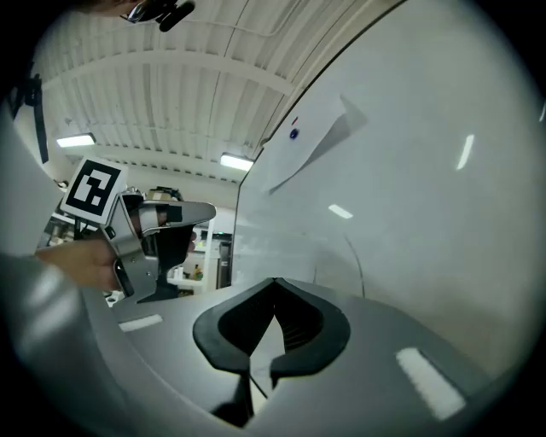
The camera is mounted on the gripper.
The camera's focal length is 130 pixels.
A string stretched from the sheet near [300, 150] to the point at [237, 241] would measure 46.6 cm.
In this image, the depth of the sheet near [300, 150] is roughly 27.7 cm.
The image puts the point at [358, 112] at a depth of 15.2 cm.
